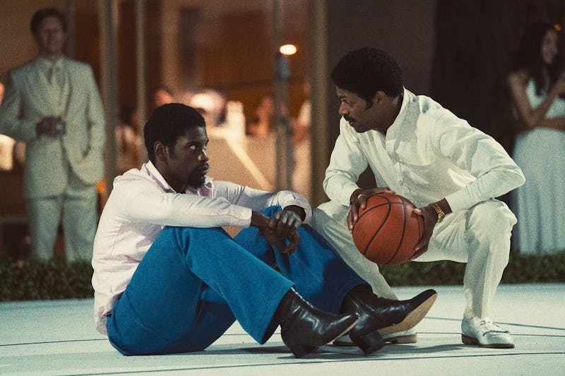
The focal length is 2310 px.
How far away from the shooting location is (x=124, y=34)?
68.4 ft

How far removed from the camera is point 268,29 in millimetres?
21457

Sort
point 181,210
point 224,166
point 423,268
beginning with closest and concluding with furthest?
point 181,210, point 423,268, point 224,166

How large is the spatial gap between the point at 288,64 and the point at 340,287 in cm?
1271

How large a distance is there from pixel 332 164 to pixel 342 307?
171 centimetres

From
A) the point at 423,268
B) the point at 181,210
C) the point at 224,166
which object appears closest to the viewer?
the point at 181,210

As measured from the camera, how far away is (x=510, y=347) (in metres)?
9.24

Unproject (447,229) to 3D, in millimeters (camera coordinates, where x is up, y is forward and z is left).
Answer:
(-175, 9713, -693)

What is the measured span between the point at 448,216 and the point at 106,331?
155 centimetres

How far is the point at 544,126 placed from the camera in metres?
19.0

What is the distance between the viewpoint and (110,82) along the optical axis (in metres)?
20.6

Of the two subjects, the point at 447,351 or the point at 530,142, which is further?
the point at 530,142

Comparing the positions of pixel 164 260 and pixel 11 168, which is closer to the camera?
pixel 164 260

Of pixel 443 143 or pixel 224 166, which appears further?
pixel 224 166

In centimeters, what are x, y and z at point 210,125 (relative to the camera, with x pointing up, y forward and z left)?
(58, 2146, 67)

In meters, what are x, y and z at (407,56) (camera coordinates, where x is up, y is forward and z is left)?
(1.18, 20.62, -1.12)

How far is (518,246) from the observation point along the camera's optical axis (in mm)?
19746

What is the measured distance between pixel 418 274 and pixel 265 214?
8465 mm

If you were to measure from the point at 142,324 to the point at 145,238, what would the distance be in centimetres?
41

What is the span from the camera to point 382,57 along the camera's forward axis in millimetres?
9606

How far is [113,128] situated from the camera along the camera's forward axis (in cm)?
2065

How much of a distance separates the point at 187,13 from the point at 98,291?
41.0ft

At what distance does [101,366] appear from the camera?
28.7 ft
